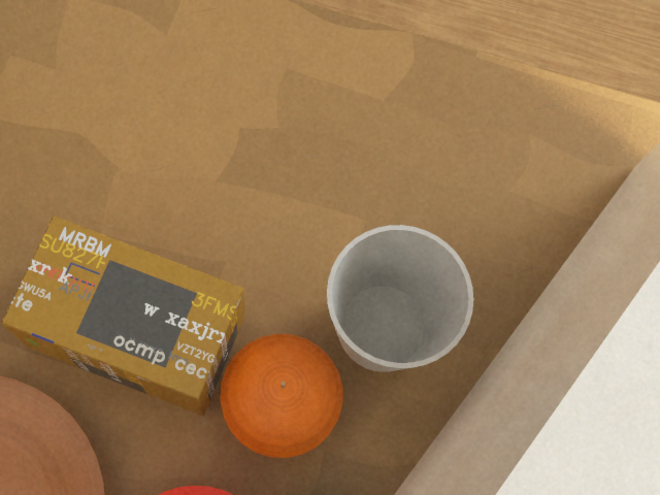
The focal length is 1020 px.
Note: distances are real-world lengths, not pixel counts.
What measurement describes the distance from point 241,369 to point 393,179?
187 millimetres

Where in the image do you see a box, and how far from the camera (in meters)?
(127, 315), 0.594 meters

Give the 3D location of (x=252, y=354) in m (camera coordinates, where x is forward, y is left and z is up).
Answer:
(0.607, 0.046, -0.064)

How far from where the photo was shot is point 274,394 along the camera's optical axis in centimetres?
59.2

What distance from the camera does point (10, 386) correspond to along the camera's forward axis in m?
0.630

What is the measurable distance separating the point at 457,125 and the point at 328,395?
231mm

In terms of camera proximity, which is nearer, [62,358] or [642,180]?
[642,180]

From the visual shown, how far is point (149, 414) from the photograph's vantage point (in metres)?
0.651

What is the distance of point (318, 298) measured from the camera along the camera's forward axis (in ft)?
2.235

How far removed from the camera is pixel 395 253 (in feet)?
2.088

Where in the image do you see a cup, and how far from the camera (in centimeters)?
(399, 298), 68.1 centimeters

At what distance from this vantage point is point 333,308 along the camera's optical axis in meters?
0.590

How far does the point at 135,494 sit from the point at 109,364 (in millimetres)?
101

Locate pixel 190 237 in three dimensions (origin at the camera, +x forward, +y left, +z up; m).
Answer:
(0.687, 0.094, 0.007)

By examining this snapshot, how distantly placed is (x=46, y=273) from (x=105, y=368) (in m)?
0.066

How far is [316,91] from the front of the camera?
2.379ft

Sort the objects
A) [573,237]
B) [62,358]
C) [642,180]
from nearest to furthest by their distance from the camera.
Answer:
1. [642,180]
2. [62,358]
3. [573,237]

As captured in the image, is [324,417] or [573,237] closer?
[324,417]

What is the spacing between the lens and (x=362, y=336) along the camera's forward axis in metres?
0.672
